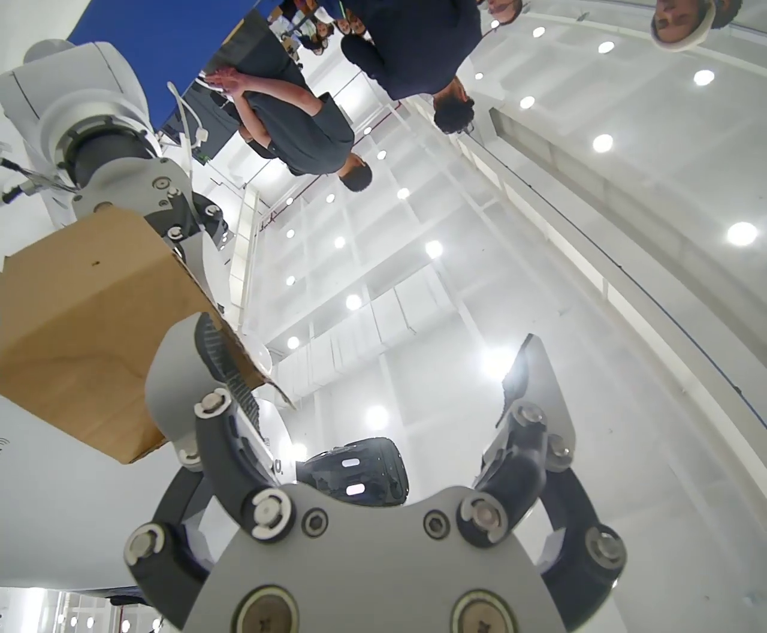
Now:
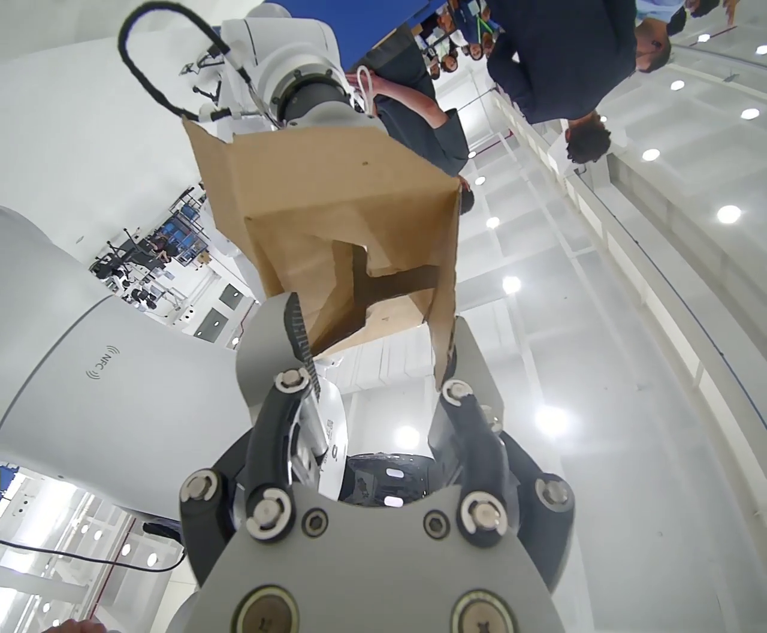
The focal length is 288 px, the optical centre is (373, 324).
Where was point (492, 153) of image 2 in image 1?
[386, 126]
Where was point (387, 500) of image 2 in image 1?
[349, 489]
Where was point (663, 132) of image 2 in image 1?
[534, 79]
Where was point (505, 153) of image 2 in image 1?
[398, 123]
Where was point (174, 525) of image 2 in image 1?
[132, 591]
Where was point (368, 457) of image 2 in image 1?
[323, 455]
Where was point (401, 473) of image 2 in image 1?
[357, 460]
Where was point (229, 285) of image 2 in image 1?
hidden
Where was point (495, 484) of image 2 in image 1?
on the gripper
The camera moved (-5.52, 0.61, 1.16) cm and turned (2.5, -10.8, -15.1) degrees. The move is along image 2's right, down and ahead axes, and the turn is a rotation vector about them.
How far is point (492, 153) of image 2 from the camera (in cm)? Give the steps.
Same point in image 1: (386, 126)
Lens distortion: small
With the camera's turn undone = (386, 126) rotated by (-2.5, 10.8, 15.1) degrees = (491, 153)
Shift in x = 491 - 492 = -1 px, too small to triangulate
Depth ~ 718.7 cm
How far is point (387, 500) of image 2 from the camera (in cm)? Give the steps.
Same point in image 1: (349, 489)
Lens distortion: small
With the camera's turn undone = (349, 489) rotated by (-2.5, 10.8, 15.1) degrees = (358, 499)
Shift in x = 358 - 387 = -29 px
Pixels from centre = 358 - 373 = -15 px
Depth = (focal length * move right - pixels from centre * move ahead) / shift = (288 * (-5.52) - (-15) * 1.16) / (-29) = (-1589.76 - (-17.4)) / (-29) = -1572.36 / (-29) = 54.2 cm
